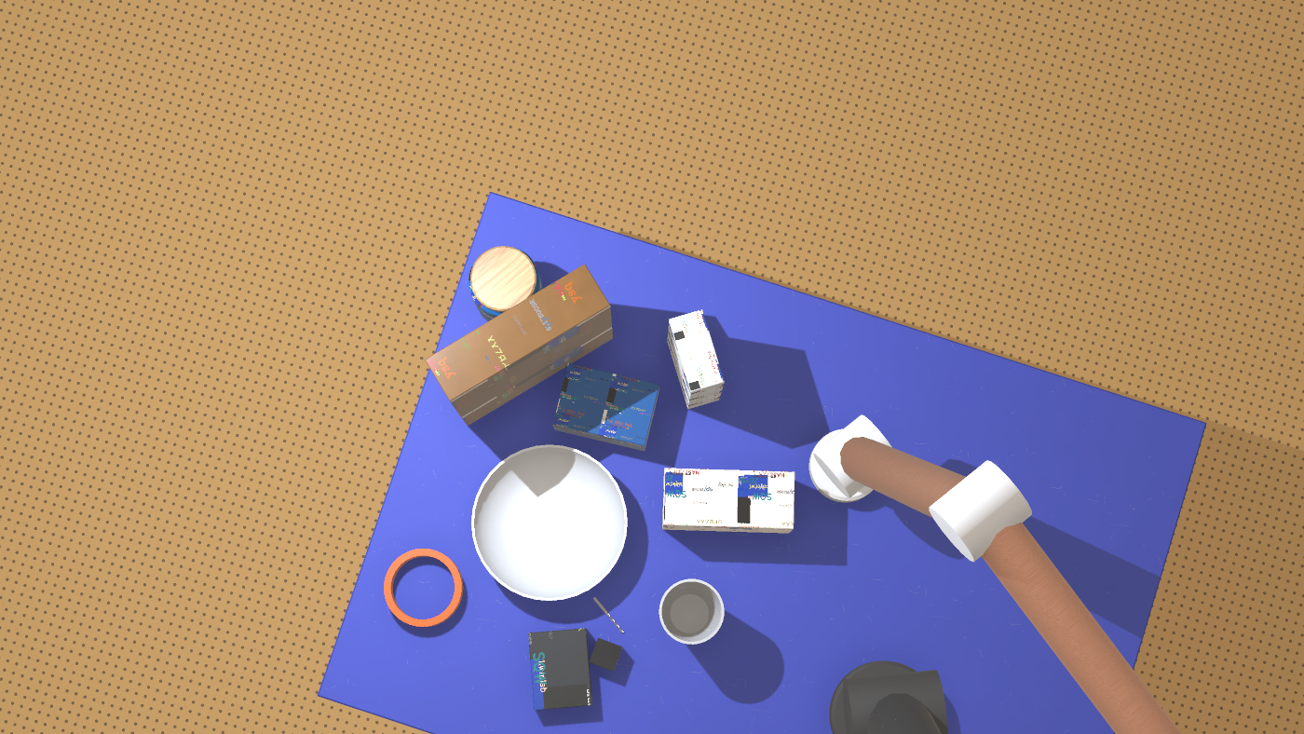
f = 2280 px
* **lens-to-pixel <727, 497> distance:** 8.7 ft
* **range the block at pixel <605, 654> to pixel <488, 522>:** 0.7 ft
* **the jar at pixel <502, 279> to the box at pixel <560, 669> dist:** 1.5 ft
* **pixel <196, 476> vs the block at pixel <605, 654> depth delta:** 2.2 ft
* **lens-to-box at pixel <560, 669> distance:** 8.8 ft
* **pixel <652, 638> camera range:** 9.0 ft
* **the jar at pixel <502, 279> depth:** 8.7 ft
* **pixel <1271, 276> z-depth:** 11.2 ft
